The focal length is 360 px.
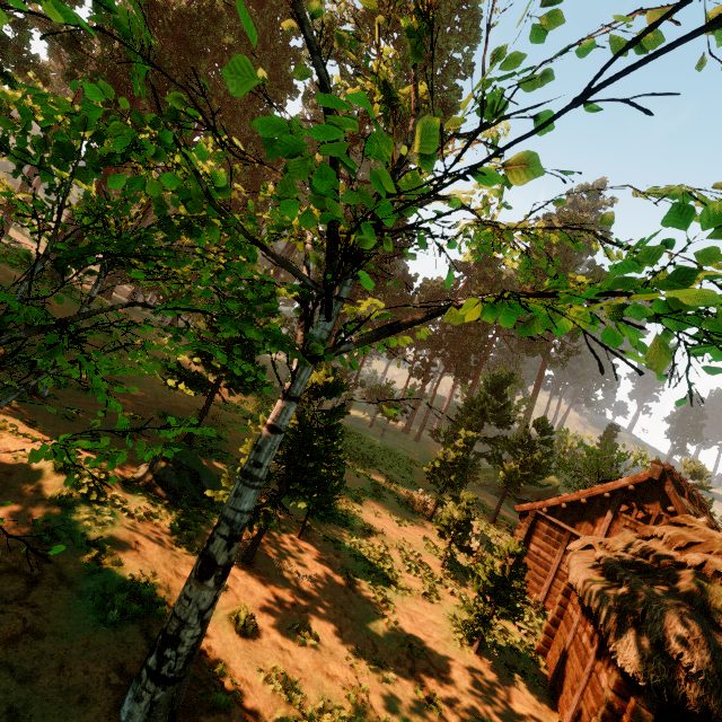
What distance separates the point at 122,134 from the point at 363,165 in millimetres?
84535

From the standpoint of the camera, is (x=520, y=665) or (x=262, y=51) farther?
(x=262, y=51)

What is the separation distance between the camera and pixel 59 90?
204 feet

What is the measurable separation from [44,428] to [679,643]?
1788 centimetres

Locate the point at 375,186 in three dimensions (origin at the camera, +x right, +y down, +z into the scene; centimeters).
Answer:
(14, -176, 365)

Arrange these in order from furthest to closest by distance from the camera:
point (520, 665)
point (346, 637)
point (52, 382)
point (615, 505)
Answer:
point (615, 505)
point (520, 665)
point (346, 637)
point (52, 382)

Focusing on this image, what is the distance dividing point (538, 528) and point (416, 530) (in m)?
6.17

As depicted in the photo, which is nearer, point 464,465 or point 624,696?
point 624,696

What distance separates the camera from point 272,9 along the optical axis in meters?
35.7

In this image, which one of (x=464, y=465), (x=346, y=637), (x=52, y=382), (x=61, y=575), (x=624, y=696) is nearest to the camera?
(x=52, y=382)

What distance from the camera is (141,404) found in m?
19.1

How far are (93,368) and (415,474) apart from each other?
31.0m

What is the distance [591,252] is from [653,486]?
211ft

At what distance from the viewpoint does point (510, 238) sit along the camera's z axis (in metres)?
5.69

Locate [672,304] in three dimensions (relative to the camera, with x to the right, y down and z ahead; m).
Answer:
(3.87, -0.71, 4.48)

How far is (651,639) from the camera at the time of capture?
7.31 metres

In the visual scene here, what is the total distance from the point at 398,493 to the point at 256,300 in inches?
943

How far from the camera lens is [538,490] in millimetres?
41281

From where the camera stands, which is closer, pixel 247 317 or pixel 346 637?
pixel 247 317

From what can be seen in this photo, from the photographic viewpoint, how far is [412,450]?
44.9m

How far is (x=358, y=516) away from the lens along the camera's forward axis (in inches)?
714

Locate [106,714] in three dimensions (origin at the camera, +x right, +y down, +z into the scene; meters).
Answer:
(-3.70, 5.15, 5.25)

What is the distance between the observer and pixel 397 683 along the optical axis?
8.95 m
